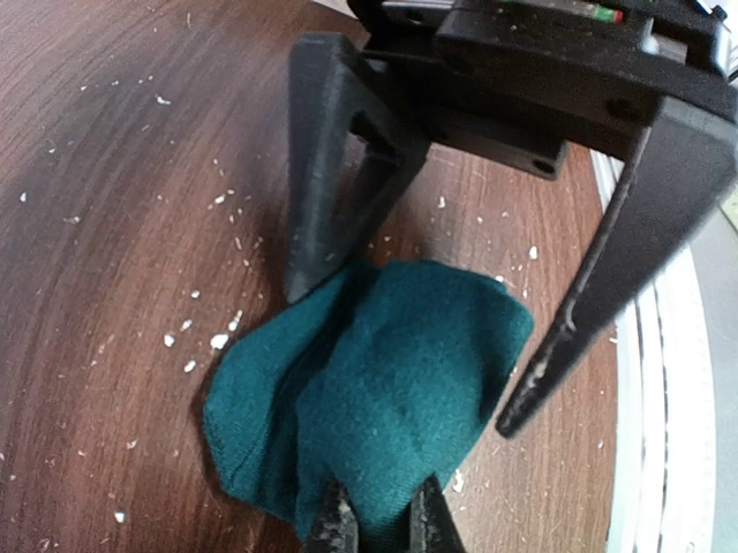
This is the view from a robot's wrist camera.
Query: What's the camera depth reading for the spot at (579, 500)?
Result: The image puts the spot at (579, 500) at a depth of 5.4 inches.
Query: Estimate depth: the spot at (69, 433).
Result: The estimated depth of the spot at (69, 433) from the camera is 3.1 inches.
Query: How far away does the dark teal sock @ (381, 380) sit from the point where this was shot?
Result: The dark teal sock @ (381, 380) sits 3.3 inches from the camera.
